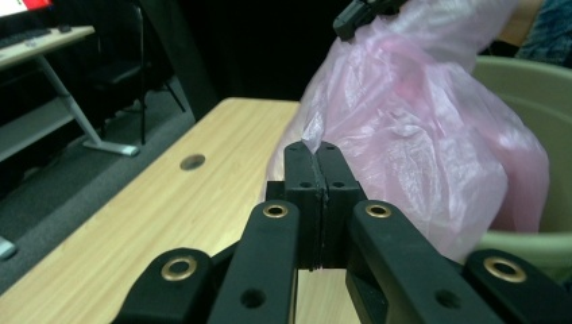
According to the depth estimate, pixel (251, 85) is 1.54 metres from the camera.
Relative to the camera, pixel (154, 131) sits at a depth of 2.00 metres.
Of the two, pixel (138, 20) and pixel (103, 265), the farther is pixel (138, 20).
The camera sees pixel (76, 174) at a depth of 1.74 metres.
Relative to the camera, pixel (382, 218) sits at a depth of 0.07 metres.
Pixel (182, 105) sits 2.16 metres from the camera.
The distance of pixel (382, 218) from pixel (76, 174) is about 2.10 metres.
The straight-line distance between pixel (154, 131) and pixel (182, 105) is 0.29 metres.
